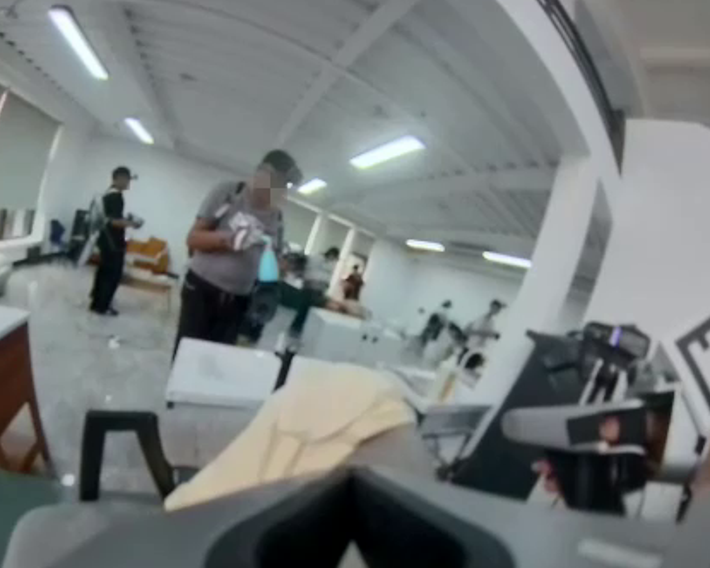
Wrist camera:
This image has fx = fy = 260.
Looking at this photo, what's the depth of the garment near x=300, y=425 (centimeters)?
27.3cm
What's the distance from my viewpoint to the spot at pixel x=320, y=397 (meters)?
0.295m
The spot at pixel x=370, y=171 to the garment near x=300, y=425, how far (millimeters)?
4390mm
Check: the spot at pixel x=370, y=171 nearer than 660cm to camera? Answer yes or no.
yes
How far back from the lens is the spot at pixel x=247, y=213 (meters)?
1.304m
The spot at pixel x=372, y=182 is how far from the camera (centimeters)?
457.0cm
